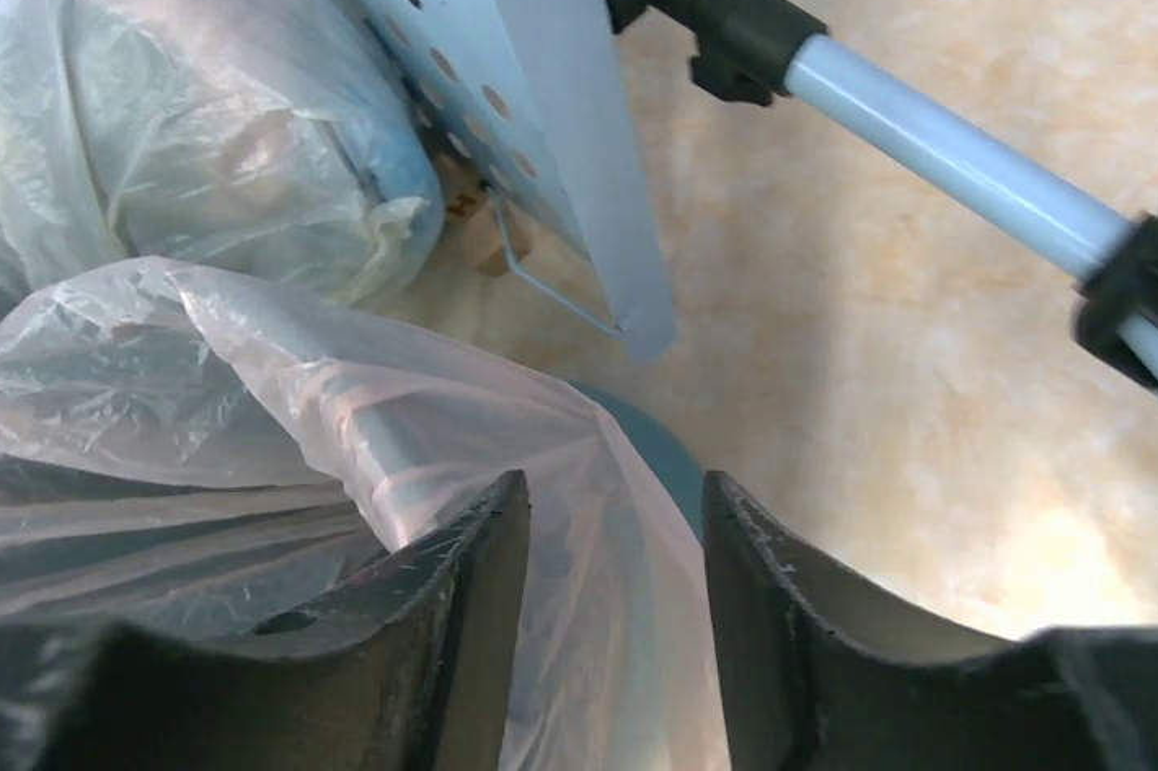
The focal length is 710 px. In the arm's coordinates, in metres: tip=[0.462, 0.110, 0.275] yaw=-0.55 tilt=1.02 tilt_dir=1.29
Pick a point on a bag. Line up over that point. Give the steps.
Bag: pixel (188, 396)
Where the gripper would land: (810, 465)
Offset right in the picture ≈ -0.130 m
Offset up in the picture ≈ 0.021 m
Picture right, in the arm's axes = (cos(yaw), sin(yaw)) = (cos(-0.55), sin(-0.55)) = (0.853, -0.523)
Picture up, in the arm's axes = (-sin(yaw), cos(yaw)) = (0.523, 0.853)
Move = offset right * picture right + offset up * picture up = -0.130 * (0.853, -0.523) + 0.021 * (0.523, 0.853) = (-0.100, 0.086) m
New position = tip + move = (0.462, 0.110) + (-0.100, 0.086) = (0.362, 0.196) m
Distance to move = sqrt((-0.100)^2 + 0.086^2) = 0.132 m
Lined up already (within 0.02 m)? 0.132 >= 0.02, so no
